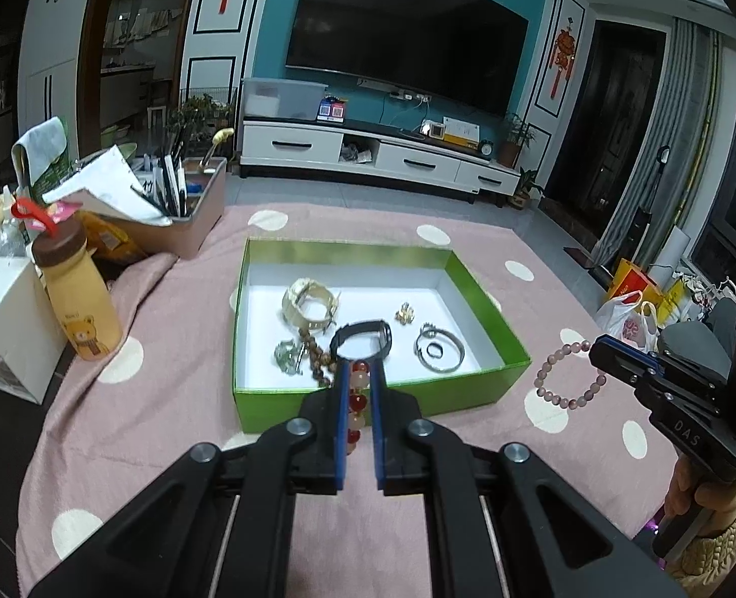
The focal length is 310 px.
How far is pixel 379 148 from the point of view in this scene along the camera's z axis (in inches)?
69.79

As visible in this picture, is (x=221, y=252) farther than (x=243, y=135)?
No

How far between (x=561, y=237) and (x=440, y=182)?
4.026 ft

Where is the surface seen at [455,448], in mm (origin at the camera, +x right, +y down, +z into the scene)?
(23, 39, 71)

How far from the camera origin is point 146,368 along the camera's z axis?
0.251 m

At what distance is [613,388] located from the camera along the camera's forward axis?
37.5 cm

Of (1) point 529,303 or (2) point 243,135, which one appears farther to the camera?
(2) point 243,135

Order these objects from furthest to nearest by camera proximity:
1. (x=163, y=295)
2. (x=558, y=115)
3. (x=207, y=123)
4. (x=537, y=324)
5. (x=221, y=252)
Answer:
(x=558, y=115)
(x=207, y=123)
(x=537, y=324)
(x=221, y=252)
(x=163, y=295)

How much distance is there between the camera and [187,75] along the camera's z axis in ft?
4.416

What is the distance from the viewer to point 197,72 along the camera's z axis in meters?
1.358

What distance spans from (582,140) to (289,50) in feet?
8.879

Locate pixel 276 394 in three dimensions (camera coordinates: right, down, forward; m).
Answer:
(-0.063, 0.067, 0.203)

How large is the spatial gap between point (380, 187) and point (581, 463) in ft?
6.519

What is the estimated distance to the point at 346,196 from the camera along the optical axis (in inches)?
69.82

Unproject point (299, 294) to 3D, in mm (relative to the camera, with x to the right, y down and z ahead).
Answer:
(-75, -5, 335)

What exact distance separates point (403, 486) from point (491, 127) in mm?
2633

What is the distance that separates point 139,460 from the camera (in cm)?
18.3

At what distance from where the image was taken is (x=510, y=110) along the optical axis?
77.71 inches

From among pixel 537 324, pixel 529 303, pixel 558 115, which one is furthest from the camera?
pixel 558 115

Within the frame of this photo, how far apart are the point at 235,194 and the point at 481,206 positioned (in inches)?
69.72

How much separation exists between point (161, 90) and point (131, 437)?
3918mm

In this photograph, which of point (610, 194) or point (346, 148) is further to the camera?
point (610, 194)

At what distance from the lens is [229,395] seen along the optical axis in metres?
0.262
